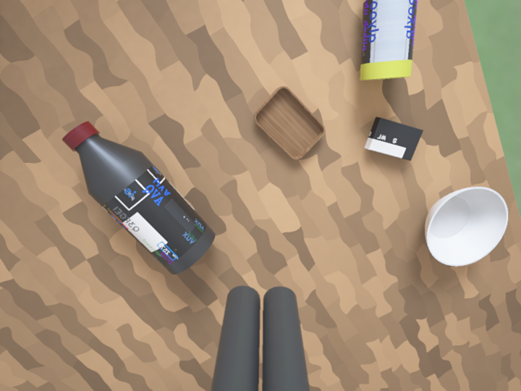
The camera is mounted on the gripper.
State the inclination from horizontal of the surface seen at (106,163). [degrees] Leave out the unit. 37
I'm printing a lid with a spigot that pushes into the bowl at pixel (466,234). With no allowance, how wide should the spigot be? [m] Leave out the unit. 0.099
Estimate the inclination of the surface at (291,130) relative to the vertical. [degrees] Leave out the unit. 90
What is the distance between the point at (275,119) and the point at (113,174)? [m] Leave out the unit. 0.174
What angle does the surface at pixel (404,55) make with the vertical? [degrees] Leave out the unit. 76
